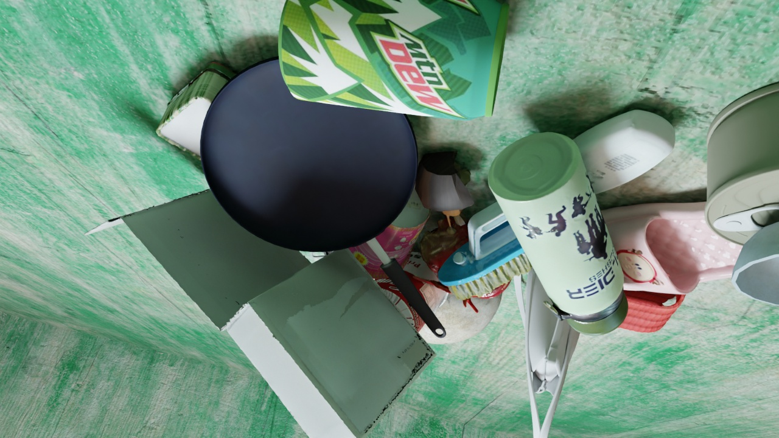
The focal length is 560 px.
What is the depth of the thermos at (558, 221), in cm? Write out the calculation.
Edges: (520, 138), (615, 329)
True size across the view ≈ 19.8 cm
Apparent size = √((615 - 520)² + (329 - 138)²) = 213 px
Depth = focal length × true size / apparent size = 560 × 19.8 / 213 = 52.1 cm
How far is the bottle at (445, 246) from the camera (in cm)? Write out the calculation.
Edges: (420, 240), (506, 288)
True size across the view ≈ 12.0 cm
Apparent size = √((506 - 420)² + (288 - 240)²) = 98 px
Depth = focal length × true size / apparent size = 560 × 12.0 / 98 = 68.6 cm
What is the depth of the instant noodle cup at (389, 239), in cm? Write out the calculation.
Edges: (364, 268), (429, 209)
True size across the view ≈ 9.9 cm
Apparent size = √((429 - 364)² + (268 - 209)²) = 88 px
Depth = focal length × true size / apparent size = 560 × 9.9 / 88 = 63.0 cm
